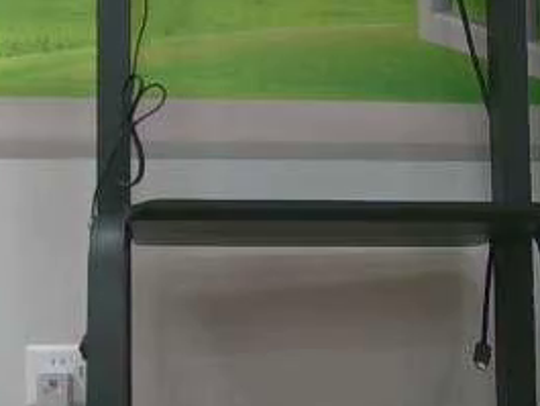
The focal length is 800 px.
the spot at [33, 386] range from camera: 41.7 in
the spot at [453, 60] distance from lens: 46.9 in
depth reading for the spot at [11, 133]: 43.8 in
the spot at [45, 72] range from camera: 44.4 in
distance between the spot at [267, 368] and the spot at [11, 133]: 18.8 in
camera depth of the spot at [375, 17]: 46.8 in
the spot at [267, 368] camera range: 43.4 in
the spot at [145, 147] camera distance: 44.4 in
